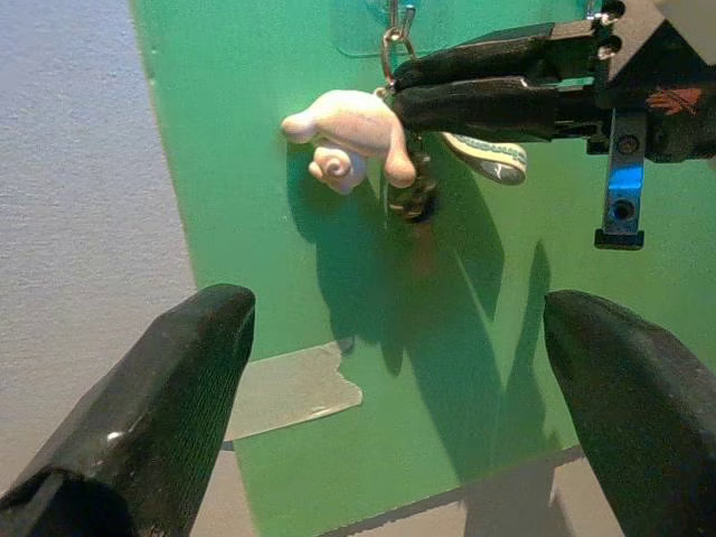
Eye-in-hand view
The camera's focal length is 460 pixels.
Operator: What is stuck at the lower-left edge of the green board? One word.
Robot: Tape
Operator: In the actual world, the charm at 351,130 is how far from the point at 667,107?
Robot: Approx. 0.094 metres.
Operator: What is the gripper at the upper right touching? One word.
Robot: Keychain
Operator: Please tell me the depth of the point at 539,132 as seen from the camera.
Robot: Approx. 0.140 metres.
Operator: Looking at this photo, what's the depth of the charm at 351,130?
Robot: Approx. 0.161 metres.
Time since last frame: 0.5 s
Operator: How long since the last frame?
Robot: It has been 0.5 s since the last frame.
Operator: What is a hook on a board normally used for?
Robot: It is used for hanging things up.
